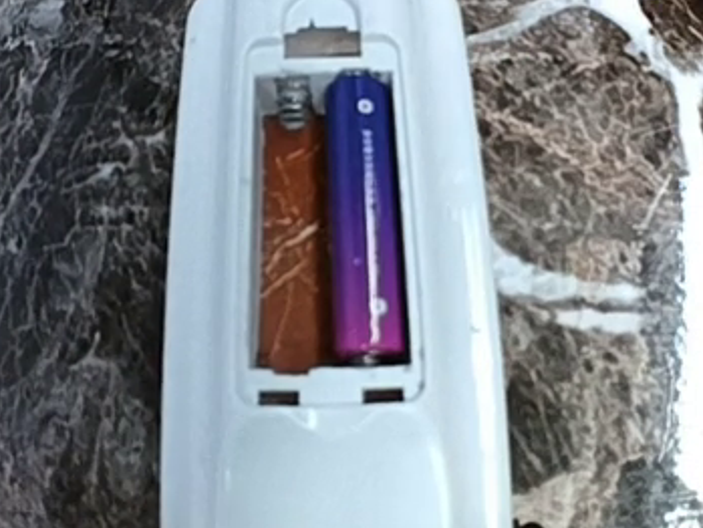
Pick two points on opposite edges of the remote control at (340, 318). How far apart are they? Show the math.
Actual size ≈ 4.8 cm
Edge pixels: (166, 318), (498, 318)
Size in the image = 498 − 166 = 332 px
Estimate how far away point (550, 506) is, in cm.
9.8
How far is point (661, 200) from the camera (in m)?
0.116
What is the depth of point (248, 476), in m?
0.084
